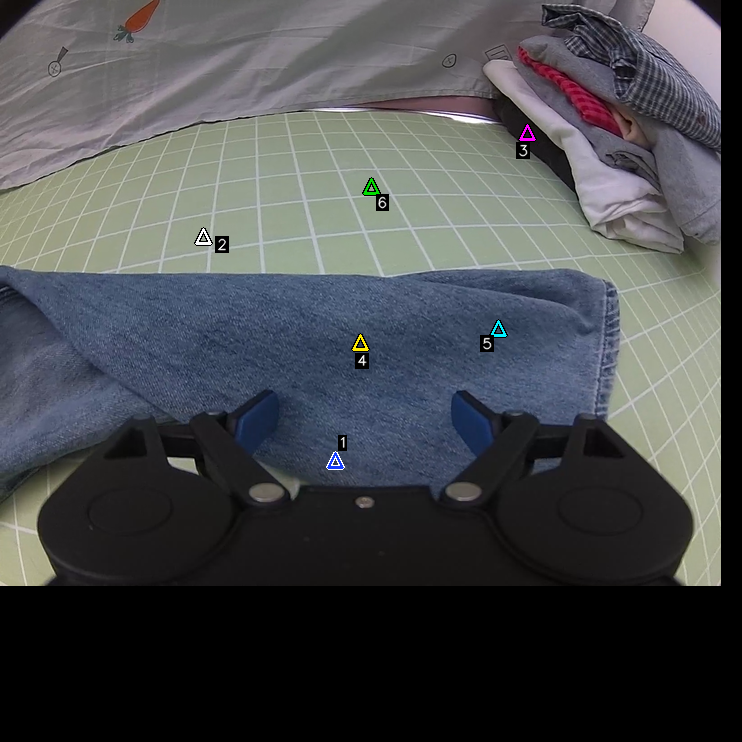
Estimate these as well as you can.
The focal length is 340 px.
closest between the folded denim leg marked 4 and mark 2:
the folded denim leg marked 4
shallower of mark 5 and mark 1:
mark 1
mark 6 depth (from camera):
295 millimetres
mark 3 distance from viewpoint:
412 millimetres
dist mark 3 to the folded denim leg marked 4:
448 millimetres
